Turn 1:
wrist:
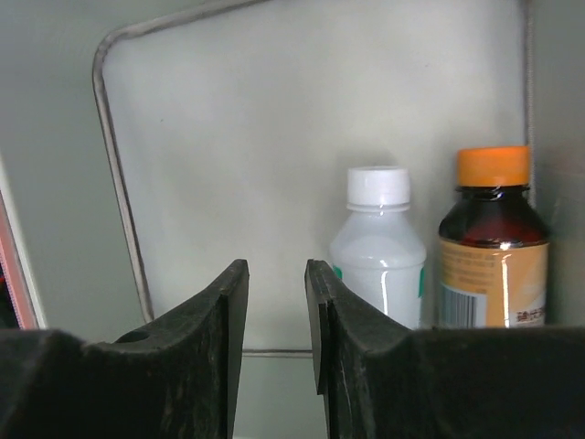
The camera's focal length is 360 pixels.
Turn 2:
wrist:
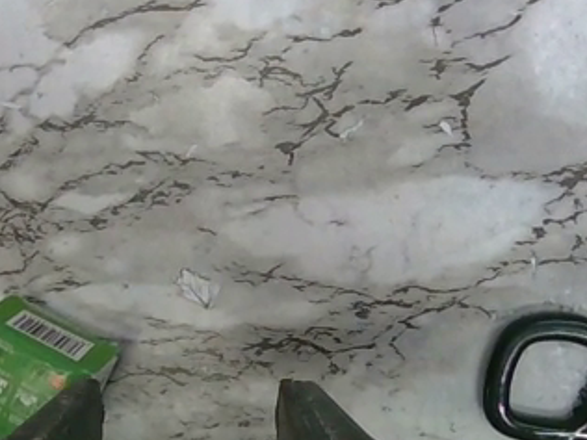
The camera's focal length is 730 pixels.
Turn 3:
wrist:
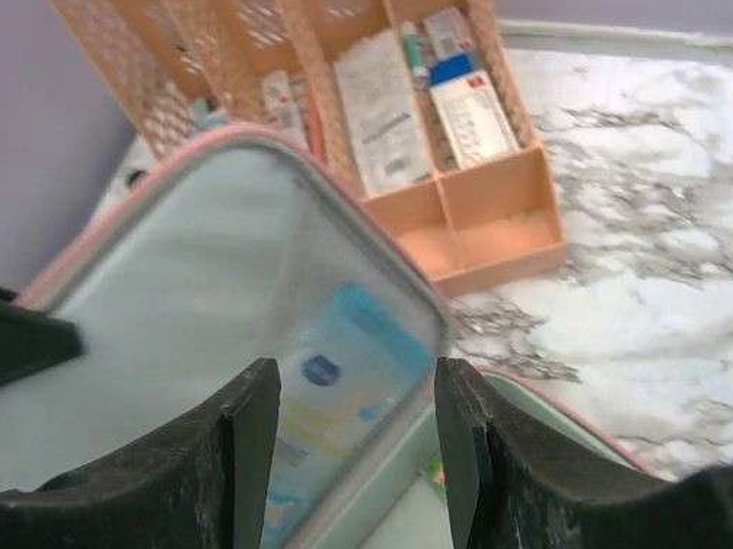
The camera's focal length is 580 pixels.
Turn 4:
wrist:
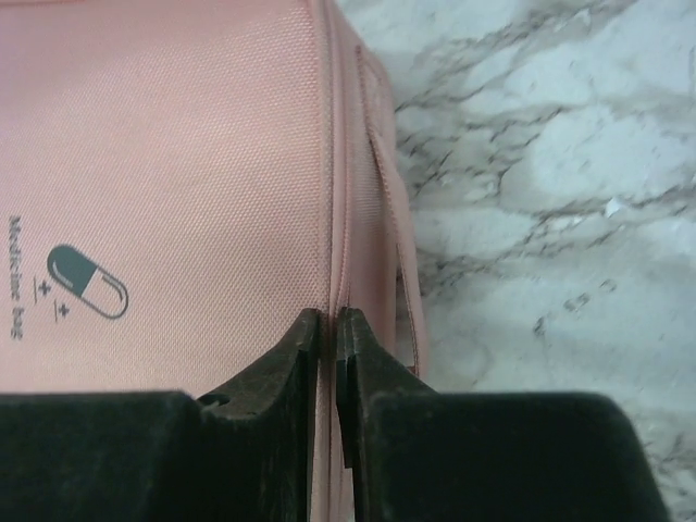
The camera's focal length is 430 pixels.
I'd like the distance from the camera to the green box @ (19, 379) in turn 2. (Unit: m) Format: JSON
{"value_m": 0.178}
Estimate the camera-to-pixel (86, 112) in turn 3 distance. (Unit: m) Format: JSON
{"value_m": 0.668}
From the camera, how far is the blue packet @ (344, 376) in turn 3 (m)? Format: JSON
{"value_m": 0.317}
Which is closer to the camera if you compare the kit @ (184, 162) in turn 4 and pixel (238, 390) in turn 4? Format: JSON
{"value": "pixel (238, 390) in turn 4"}
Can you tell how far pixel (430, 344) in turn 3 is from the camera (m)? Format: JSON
{"value_m": 0.356}
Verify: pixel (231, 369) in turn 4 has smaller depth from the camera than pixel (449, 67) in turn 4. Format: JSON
{"value": true}
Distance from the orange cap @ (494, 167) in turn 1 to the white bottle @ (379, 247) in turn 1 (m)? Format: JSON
{"value_m": 0.057}
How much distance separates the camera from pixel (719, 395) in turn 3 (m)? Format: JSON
{"value_m": 0.402}
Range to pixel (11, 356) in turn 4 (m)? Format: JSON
{"value_m": 0.182}
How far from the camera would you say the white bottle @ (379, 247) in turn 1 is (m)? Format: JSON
{"value_m": 0.159}
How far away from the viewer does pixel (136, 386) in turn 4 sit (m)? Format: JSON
{"value_m": 0.168}
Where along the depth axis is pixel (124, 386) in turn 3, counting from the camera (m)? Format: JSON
{"value_m": 0.250}
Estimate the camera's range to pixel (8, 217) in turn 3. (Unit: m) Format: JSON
{"value_m": 0.612}
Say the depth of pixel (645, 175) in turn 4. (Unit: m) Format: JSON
{"value_m": 0.192}
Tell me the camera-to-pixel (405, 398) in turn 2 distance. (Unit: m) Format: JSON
{"value_m": 0.184}
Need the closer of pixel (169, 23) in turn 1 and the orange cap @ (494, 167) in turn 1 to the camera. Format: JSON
{"value": "orange cap @ (494, 167) in turn 1"}
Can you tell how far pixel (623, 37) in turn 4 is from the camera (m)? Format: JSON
{"value_m": 0.193}
